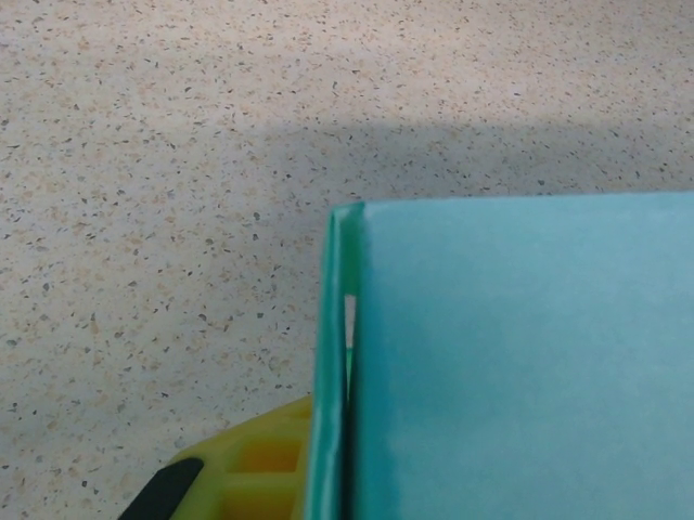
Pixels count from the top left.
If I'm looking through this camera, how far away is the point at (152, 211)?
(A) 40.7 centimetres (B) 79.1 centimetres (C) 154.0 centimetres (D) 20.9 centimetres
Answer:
(D) 20.9 centimetres
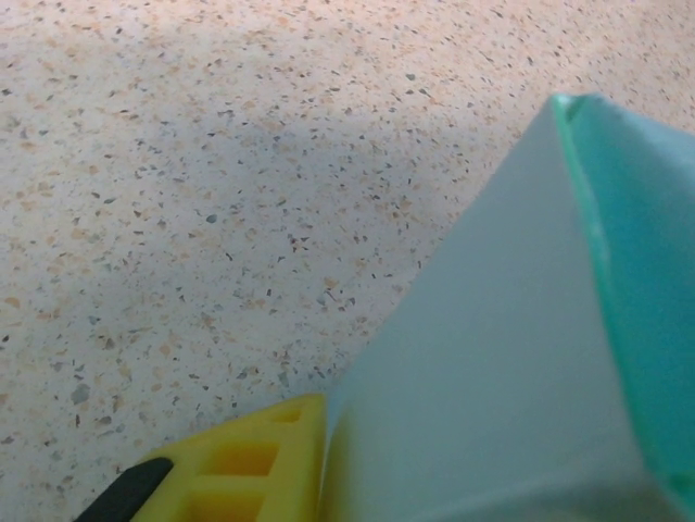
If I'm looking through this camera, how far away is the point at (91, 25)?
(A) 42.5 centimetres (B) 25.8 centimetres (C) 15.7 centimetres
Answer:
(C) 15.7 centimetres
